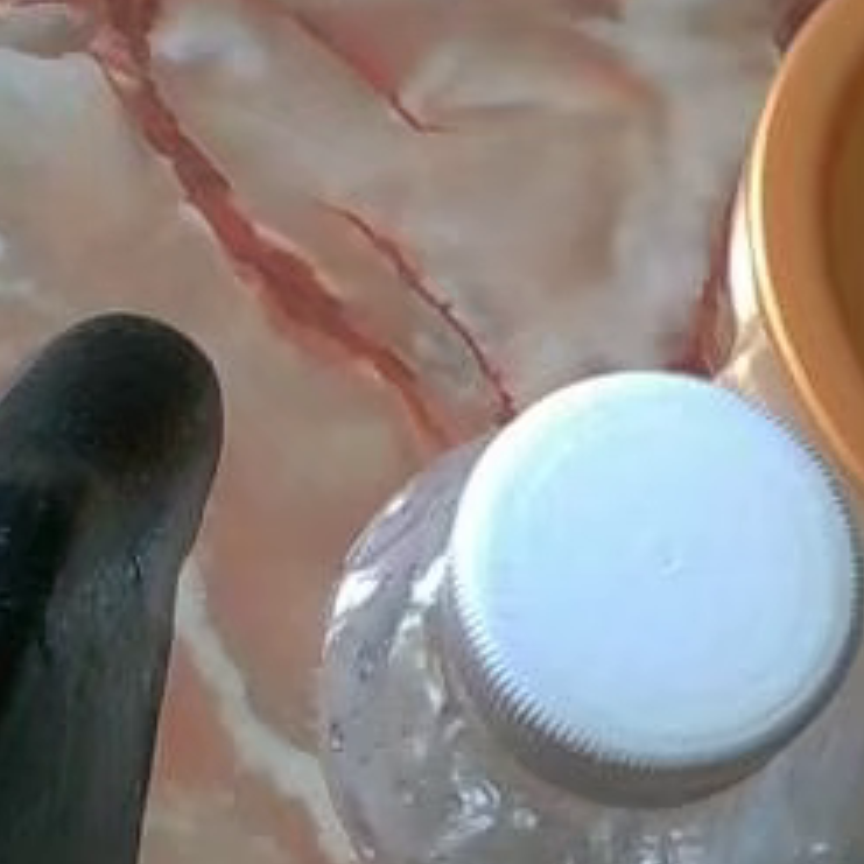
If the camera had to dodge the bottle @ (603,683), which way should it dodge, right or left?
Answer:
left
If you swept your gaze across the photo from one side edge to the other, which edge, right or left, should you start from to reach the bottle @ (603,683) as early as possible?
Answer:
right
